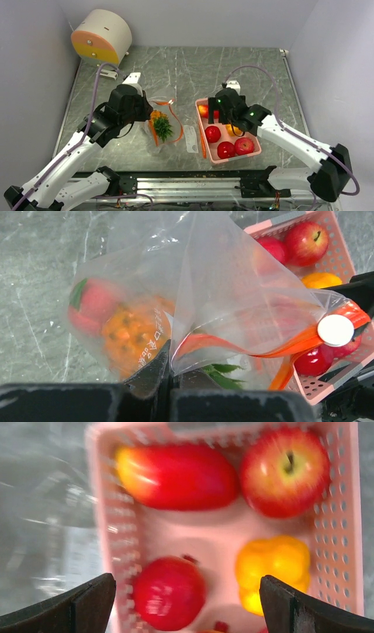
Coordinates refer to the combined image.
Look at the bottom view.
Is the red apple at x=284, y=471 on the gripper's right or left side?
right
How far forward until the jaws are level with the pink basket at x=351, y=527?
5.7 cm
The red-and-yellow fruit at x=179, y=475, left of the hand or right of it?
left
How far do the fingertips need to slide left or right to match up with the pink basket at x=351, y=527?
right 12.8 cm
